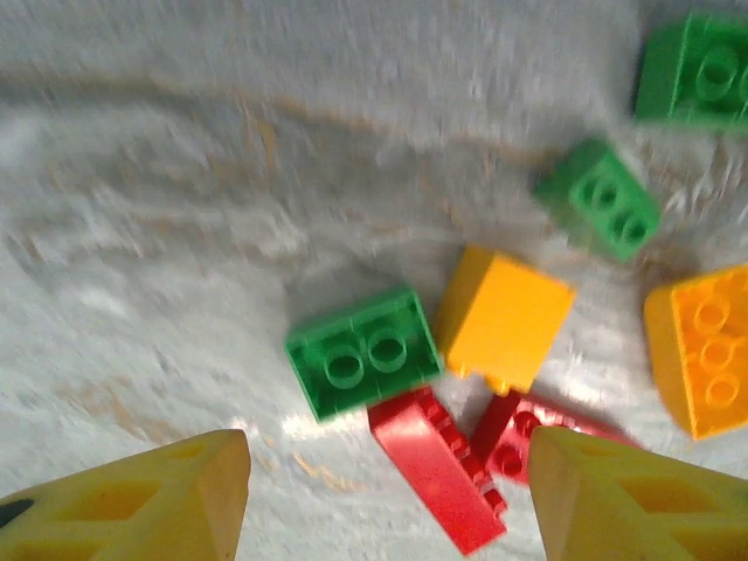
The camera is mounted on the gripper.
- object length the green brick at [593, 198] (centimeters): 4
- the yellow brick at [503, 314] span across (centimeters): 4
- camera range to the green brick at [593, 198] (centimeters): 14
